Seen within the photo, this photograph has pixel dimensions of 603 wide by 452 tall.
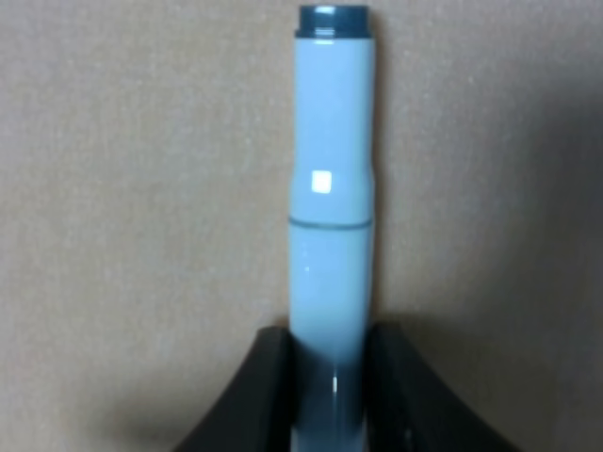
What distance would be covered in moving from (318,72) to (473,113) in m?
0.036

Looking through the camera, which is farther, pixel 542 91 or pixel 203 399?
pixel 203 399

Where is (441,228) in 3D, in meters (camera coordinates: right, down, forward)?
(0.031, 0.001, 0.126)

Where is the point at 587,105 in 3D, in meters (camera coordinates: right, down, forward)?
(0.058, -0.024, 0.117)

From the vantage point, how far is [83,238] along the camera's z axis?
4.96 inches

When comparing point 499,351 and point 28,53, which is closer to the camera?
point 28,53

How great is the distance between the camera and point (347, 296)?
0.361ft

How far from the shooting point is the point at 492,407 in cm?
14.1

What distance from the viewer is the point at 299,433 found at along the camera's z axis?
0.389 ft

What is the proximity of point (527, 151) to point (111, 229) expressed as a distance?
0.090 metres

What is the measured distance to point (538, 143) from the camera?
4.69 inches

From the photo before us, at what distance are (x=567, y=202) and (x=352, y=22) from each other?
0.201 ft

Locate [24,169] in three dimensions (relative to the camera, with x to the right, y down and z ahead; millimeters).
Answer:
(-58, -11, 121)

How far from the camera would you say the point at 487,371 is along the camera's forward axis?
13.7cm

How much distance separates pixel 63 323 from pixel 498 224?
0.330ft

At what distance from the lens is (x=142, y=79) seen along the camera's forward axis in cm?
11.5

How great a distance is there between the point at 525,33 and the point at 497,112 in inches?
0.61

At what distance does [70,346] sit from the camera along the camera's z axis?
0.135 meters

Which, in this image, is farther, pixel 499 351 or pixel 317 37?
pixel 499 351

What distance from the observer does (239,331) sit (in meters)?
0.134

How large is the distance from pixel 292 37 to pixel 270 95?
0.012 m
